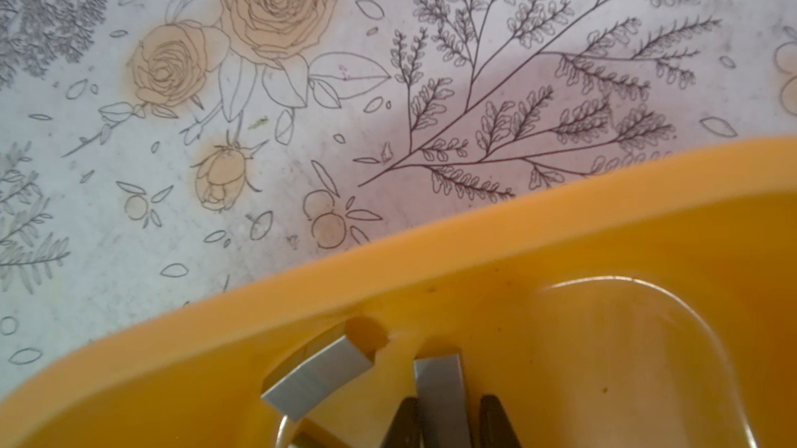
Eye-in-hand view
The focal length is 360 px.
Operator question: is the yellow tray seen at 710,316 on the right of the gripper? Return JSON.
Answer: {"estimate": true}
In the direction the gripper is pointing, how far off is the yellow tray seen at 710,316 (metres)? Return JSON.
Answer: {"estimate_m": 0.010}
